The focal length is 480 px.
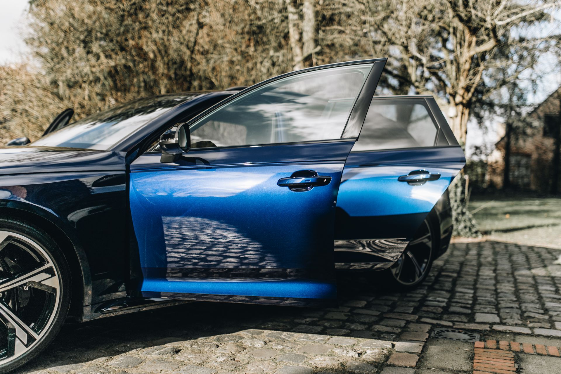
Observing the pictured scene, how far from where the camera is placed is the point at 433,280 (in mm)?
5363

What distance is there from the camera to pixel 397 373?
2.79 meters

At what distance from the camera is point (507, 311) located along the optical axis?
13.5 ft

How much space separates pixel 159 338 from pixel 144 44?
6.07m

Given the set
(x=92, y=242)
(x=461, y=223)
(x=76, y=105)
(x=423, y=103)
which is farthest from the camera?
(x=461, y=223)

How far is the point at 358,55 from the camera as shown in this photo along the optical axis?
1259 centimetres

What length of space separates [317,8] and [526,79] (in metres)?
5.25

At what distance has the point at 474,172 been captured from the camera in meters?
24.6

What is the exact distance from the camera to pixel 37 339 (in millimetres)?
2701

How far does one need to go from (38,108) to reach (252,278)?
5813 millimetres

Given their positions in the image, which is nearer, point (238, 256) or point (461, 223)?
point (238, 256)

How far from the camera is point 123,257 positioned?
293 centimetres

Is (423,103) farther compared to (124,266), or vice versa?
(423,103)

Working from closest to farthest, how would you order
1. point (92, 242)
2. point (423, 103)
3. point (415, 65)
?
point (92, 242), point (423, 103), point (415, 65)

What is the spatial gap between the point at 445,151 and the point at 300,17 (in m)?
8.04

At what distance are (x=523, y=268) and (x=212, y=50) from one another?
639 centimetres

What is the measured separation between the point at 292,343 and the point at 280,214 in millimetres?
995

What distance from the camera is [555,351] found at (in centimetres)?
316

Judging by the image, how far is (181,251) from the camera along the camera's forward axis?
2.97 metres

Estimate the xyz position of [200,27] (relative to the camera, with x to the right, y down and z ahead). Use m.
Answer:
(-1.50, -3.00, 9.02)

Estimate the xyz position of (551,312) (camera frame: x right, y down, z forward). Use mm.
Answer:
(2313, 1075, 4082)

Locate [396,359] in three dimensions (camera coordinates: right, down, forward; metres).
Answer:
(0.73, 1.09, 3.02)

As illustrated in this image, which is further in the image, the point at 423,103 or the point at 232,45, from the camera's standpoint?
the point at 232,45
